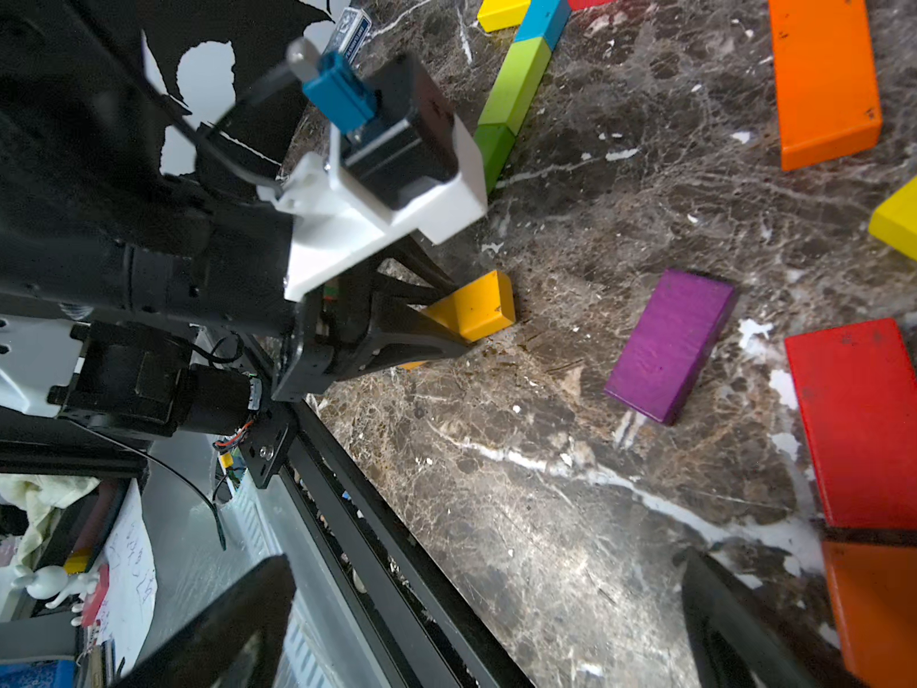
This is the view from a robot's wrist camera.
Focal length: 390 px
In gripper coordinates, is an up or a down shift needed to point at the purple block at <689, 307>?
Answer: It's up in the gripper's frame.
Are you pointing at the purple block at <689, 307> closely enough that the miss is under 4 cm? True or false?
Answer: false
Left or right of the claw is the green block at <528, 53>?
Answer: It's right for the green block at <528, 53>.
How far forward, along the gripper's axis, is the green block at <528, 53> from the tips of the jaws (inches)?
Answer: Around 10.4 in to go.
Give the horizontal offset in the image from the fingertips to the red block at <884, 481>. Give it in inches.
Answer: Estimate: 4.8 in right.
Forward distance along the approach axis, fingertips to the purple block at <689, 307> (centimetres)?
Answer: Looks like 9.1 cm.
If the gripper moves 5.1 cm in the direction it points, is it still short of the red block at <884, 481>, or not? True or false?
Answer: false
